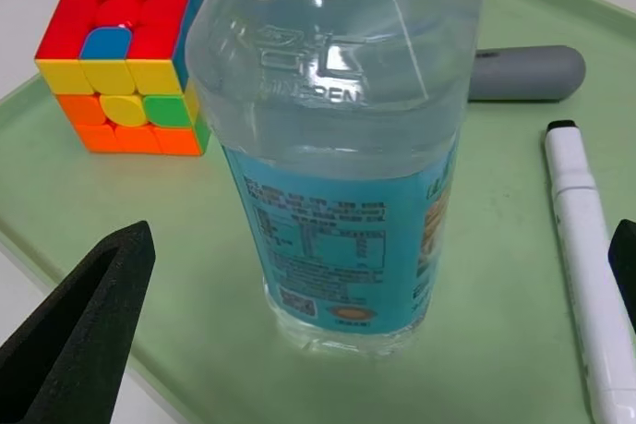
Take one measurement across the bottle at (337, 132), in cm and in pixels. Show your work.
Physical size ≈ 5.4 cm
Edges: (205, 113), (455, 150)
Size in the image = √((455 − 205)² + (150 − 113)²) = 253 px
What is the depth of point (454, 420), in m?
0.204
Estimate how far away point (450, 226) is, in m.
0.244
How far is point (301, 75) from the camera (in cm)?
11.3
